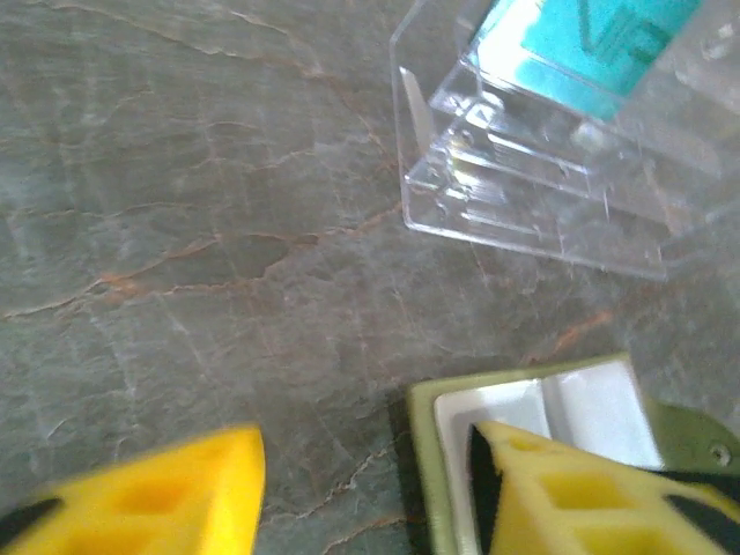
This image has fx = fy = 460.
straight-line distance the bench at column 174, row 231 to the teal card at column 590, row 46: 7 in
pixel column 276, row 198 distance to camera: 7 in
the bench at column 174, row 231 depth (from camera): 6 in
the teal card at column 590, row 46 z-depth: 7 in
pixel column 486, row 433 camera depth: 3 in
